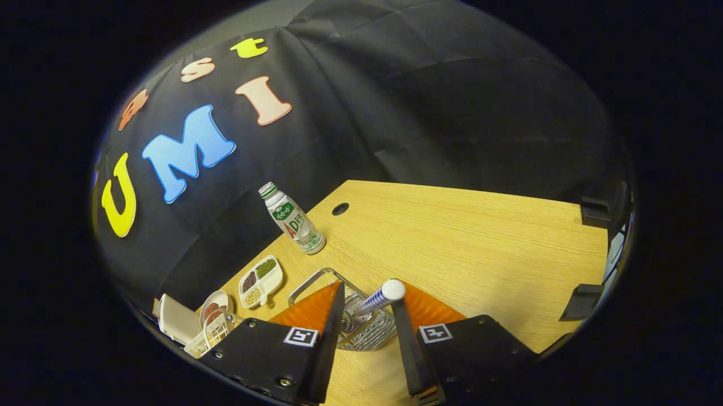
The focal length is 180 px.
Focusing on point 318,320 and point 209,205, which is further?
point 209,205

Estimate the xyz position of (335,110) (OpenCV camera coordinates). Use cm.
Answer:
(-14.7, -54.2, 74.4)

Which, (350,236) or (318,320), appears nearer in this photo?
(318,320)

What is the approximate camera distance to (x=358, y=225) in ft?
1.415

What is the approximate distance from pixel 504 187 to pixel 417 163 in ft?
1.251

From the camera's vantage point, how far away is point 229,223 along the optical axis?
0.558 metres

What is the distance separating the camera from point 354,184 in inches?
26.82

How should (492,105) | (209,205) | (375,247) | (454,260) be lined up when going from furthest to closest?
1. (209,205)
2. (492,105)
3. (375,247)
4. (454,260)

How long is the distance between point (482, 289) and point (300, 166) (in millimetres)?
775

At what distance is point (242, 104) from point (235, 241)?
2.140 feet

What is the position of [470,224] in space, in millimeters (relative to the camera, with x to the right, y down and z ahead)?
(177, 27, 280)

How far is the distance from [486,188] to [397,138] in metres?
0.430

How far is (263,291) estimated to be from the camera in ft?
1.059

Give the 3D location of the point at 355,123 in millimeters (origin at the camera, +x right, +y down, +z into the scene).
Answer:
(-54, -471, 786)

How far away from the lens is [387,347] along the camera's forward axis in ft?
0.509

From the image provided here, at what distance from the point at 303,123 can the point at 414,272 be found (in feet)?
2.610

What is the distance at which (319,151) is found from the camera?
2.557 feet

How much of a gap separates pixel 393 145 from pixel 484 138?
0.396 metres

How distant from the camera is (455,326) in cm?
6.4

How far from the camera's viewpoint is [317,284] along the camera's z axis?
1.022 feet

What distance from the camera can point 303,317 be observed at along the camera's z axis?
8.5 cm

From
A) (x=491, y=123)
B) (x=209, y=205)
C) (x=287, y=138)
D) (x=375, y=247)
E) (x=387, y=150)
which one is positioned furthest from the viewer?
(x=387, y=150)
